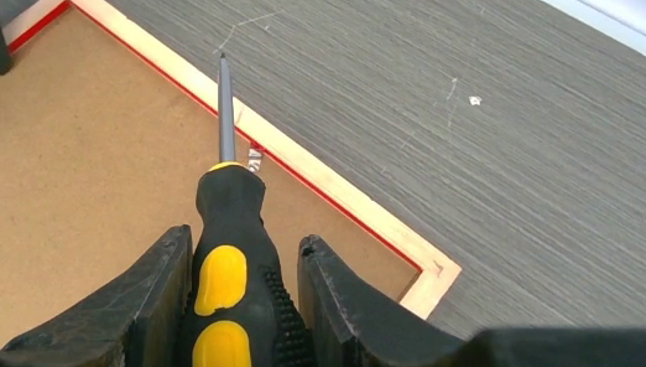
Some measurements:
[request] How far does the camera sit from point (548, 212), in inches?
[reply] About 14 inches.
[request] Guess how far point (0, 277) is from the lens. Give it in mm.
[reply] About 287 millimeters.
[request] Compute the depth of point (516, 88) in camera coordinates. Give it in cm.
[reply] About 38 centimeters.
